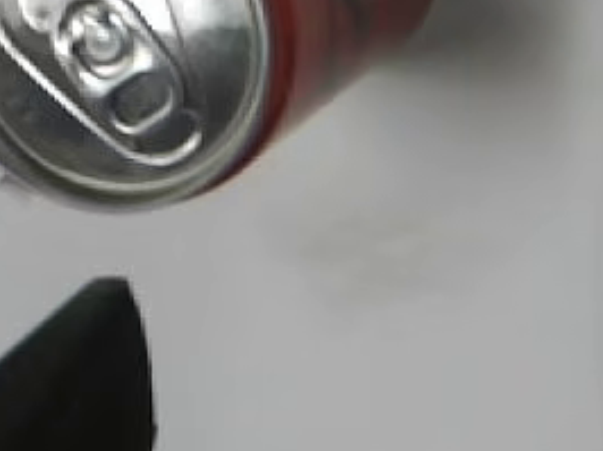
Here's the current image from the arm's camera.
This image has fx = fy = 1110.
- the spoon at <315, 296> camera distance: Not in this picture
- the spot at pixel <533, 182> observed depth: 30 cm
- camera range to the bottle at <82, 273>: Not in frame
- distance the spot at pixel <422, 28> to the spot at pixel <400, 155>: 4 cm
